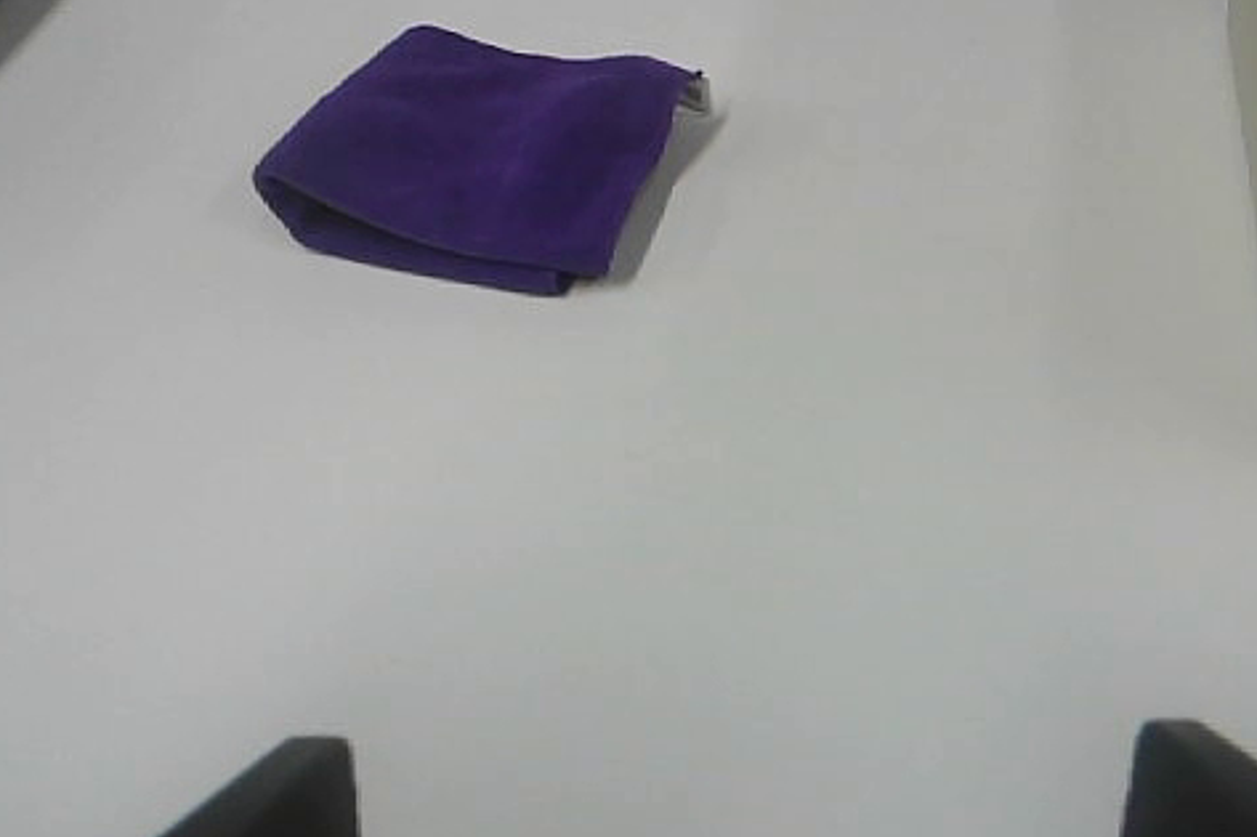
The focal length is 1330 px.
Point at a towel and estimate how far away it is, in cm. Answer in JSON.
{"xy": [471, 155], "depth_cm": 61.9}
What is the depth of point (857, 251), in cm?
59.8
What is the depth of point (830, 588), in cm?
49.1
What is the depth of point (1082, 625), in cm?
47.5
